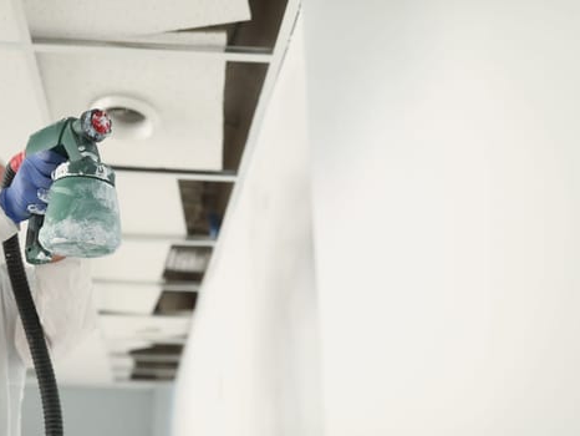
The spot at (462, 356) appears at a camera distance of 1151 millimetres.
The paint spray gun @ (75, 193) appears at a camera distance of 1345 millimetres.
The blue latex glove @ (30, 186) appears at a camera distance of 1478 millimetres.
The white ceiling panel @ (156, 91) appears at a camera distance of 2294 millimetres.
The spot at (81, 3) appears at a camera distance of 1958 millimetres.
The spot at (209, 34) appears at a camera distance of 2078 millimetres.
